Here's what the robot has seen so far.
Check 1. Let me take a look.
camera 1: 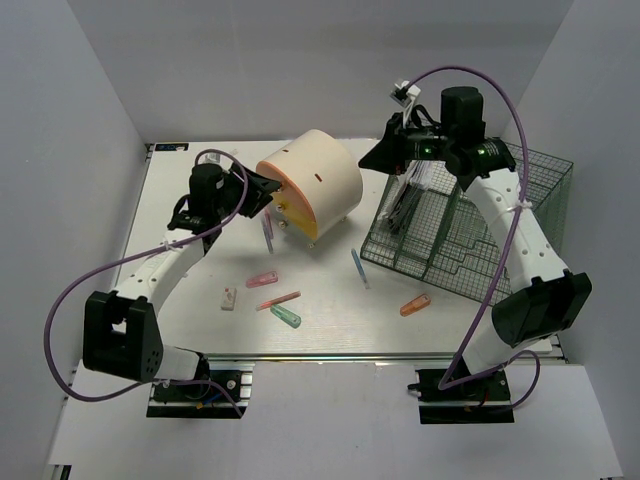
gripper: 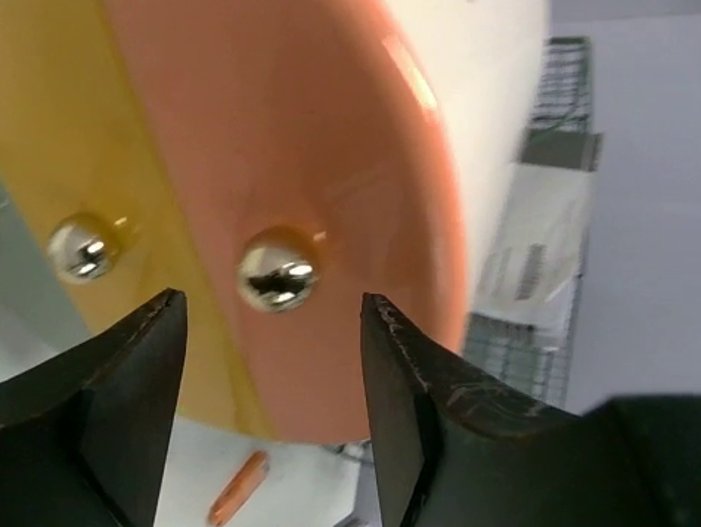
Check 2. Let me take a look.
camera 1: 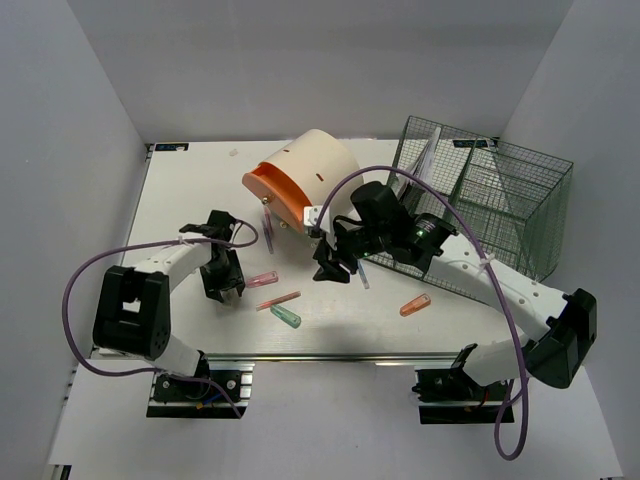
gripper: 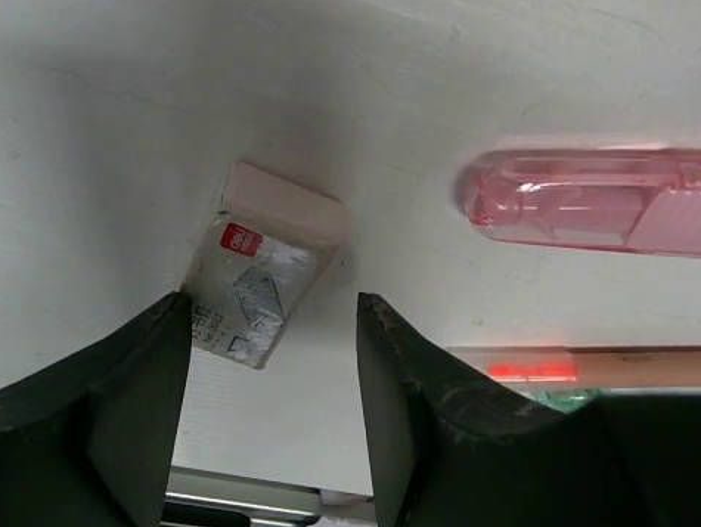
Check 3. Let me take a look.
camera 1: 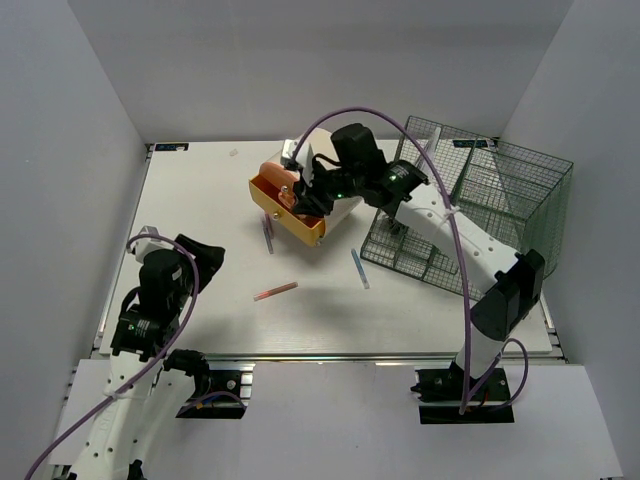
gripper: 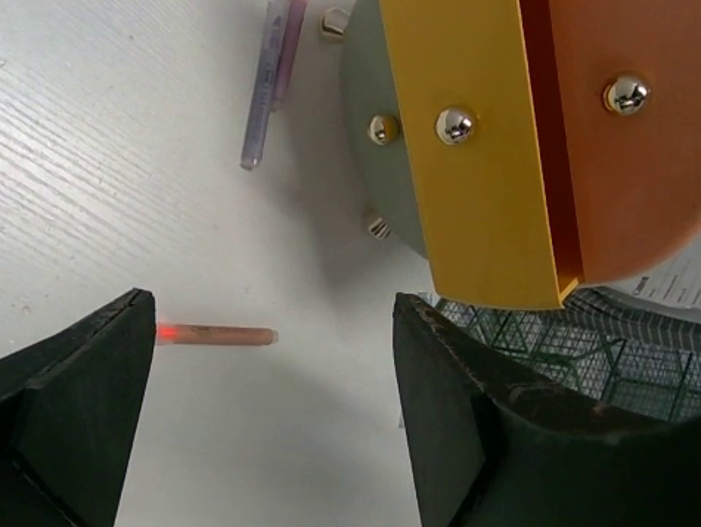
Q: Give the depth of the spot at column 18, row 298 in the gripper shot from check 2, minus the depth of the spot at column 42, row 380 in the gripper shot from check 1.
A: 7.9 cm
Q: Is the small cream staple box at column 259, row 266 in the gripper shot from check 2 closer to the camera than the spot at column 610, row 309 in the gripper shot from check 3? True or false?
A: True
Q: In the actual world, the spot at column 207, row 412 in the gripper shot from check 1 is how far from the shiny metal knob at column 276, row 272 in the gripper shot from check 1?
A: ~12.2 cm
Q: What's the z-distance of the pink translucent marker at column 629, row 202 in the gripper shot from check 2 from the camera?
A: ~13.4 cm
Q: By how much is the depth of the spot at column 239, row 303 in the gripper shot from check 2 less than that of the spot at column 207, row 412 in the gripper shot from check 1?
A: 10.7 cm
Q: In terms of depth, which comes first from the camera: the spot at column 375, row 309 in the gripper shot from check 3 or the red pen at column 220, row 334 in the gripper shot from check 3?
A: The red pen at column 220, row 334 in the gripper shot from check 3
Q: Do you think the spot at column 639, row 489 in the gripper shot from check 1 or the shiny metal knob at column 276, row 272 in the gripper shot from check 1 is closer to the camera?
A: The spot at column 639, row 489 in the gripper shot from check 1
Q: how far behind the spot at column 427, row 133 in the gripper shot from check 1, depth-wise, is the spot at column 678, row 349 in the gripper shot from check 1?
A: ~60.6 cm
